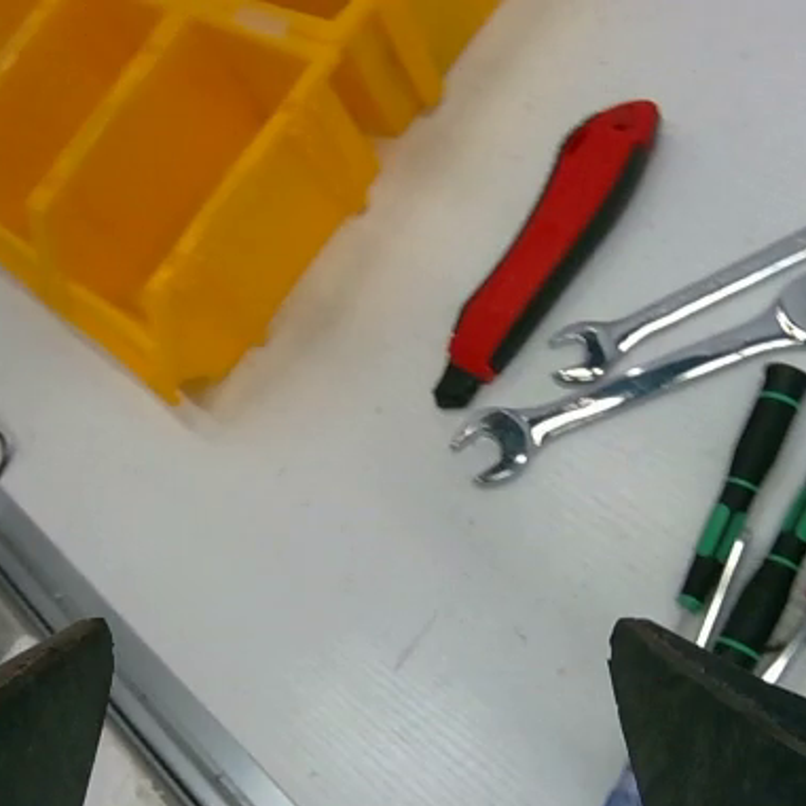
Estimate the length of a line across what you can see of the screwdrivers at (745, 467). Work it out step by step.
Physical span ≈ 9.7 cm
Endpoints: (681, 604), (792, 369)
Apparent span = √((792 - 681)² + (604 - 369)²) = 260 px
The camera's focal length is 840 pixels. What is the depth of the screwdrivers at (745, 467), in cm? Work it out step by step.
Depth = focal length · physical span / apparent span = 840 · 9.7 / 260 = 31.3 cm
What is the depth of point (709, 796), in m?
0.107
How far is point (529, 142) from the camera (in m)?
0.409
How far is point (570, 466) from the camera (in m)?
0.348
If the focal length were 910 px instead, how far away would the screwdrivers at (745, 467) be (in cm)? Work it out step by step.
Depth = focal length · physical span / apparent span = 910 · 9.7 / 260 = 34.0 cm
